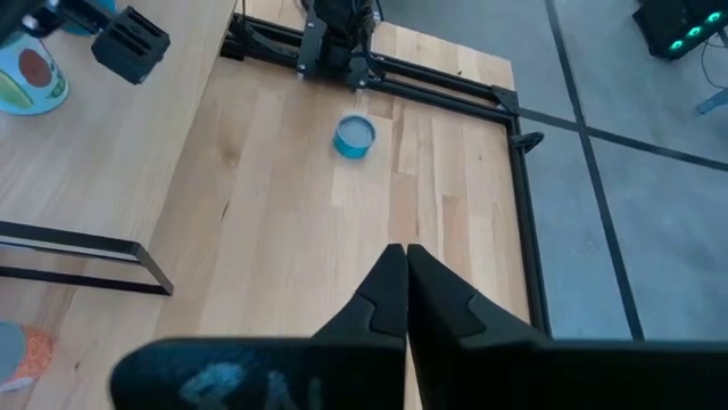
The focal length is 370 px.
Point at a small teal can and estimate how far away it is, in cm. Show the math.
Position in the image: (355, 136)
Edges: (344, 156), (363, 118)
Apparent size = √((363 - 344)² + (156 - 118)²) = 42 px
True size ≈ 7.3 cm
Depth = focal length · true size / apparent size = 370 · 7.3 / 42 = 64.3 cm
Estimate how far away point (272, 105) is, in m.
0.60
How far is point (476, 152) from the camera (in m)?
0.69
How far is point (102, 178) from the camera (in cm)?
33.8
